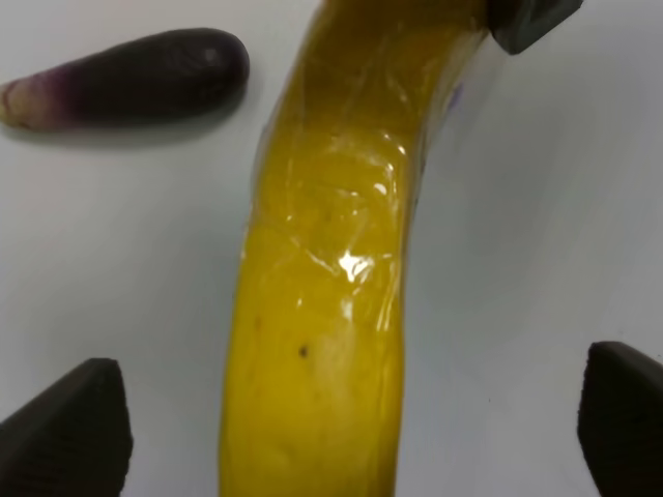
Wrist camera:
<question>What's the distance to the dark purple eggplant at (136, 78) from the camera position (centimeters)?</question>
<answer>The depth is 30.9 centimeters.</answer>
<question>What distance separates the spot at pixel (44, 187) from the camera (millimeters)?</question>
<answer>Maybe 365 millimeters.</answer>
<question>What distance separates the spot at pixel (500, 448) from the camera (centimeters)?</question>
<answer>Somewhere near 32.2 centimeters.</answer>
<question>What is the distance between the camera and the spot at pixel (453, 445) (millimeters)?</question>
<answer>Somewhere near 326 millimeters.</answer>
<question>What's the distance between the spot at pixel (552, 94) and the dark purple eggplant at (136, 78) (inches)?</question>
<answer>Around 8.1 inches, point to point.</answer>
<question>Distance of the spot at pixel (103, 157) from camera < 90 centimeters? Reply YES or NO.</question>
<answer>YES</answer>
